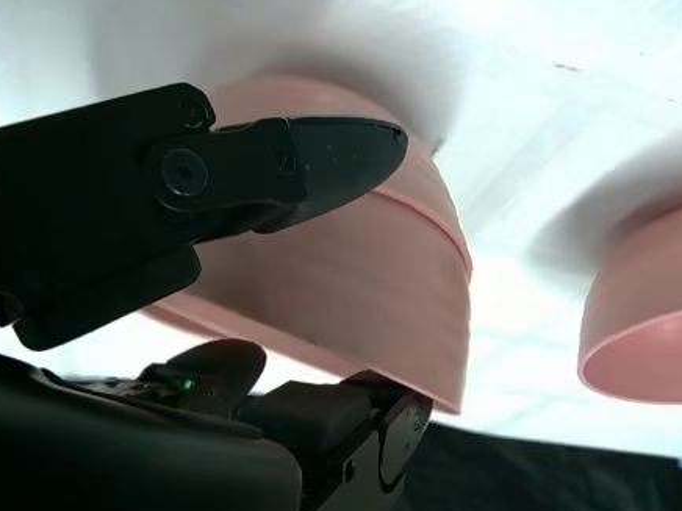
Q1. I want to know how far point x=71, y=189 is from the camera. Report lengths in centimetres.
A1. 7.8

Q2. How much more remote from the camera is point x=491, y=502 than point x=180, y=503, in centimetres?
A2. 68.9

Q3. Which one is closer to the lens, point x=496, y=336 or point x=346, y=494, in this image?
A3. point x=346, y=494

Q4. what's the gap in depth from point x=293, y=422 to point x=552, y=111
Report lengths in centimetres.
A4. 10.3

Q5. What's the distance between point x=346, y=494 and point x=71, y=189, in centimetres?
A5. 7.5

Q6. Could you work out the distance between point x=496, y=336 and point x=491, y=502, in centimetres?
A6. 45.9

